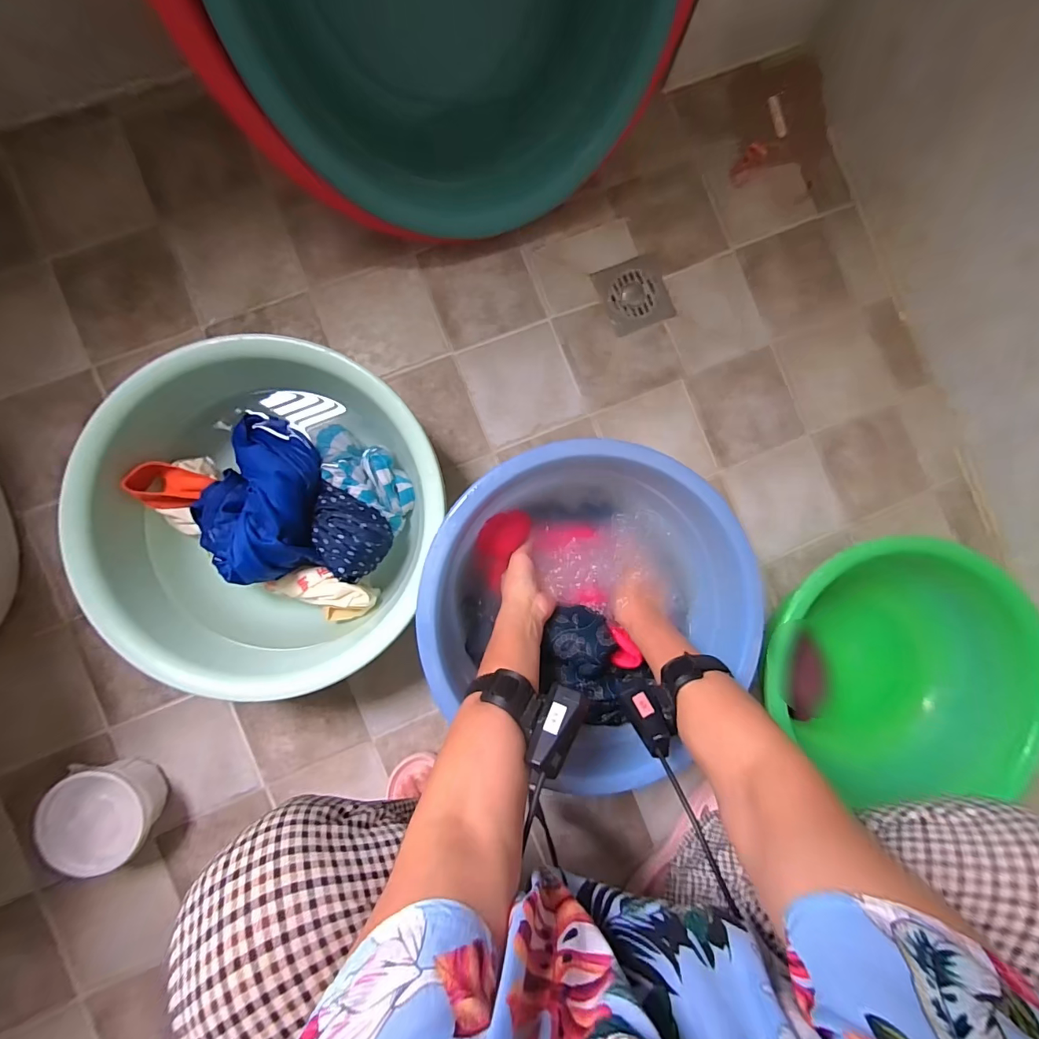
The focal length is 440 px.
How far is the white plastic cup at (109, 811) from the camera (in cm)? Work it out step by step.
Edges: (34, 814), (162, 813)
True size: about 15.6 cm
Apparent size = sqrt((162 - 34)^2 + (814 - 813)^2) = 128 px
Depth = focal length * true size / apparent size = 440 * 15.6 / 128 = 53.6 cm
